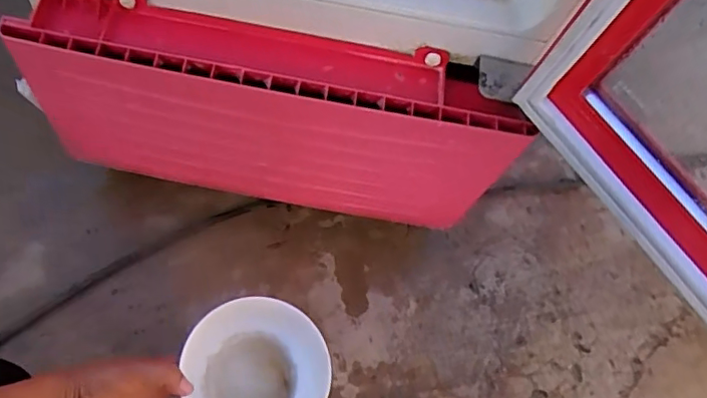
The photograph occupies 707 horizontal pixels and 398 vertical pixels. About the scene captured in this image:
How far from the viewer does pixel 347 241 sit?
33.29 inches

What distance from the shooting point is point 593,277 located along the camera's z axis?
0.889 meters

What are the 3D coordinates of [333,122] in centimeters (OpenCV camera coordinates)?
(-2.1, -7.7, 58.1)

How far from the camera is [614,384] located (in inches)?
32.73

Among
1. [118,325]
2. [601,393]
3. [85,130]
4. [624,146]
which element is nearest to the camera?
[624,146]

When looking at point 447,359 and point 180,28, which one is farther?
point 447,359

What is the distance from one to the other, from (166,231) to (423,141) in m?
0.402

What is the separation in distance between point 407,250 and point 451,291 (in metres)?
0.085

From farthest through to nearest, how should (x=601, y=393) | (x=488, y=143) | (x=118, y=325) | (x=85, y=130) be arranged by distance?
1. (x=601, y=393)
2. (x=118, y=325)
3. (x=85, y=130)
4. (x=488, y=143)

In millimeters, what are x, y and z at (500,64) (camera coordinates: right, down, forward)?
(139, -129, 570)

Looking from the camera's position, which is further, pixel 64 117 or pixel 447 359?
pixel 447 359

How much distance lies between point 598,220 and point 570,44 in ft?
1.757

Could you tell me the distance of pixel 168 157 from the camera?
69.7 centimetres

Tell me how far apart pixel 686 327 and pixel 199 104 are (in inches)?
30.09

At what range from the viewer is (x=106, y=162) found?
0.737 m

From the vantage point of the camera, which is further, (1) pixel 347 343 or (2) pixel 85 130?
(1) pixel 347 343

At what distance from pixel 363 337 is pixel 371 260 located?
113 millimetres

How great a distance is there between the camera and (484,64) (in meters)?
0.576

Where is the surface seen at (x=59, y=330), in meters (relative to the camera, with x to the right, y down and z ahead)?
(-0.383, 0.172, 0.715)

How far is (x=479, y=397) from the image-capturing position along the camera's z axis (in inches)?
31.02

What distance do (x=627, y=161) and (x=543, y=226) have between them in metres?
0.397

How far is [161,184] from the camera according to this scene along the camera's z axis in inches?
31.79

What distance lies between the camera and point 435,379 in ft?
2.591
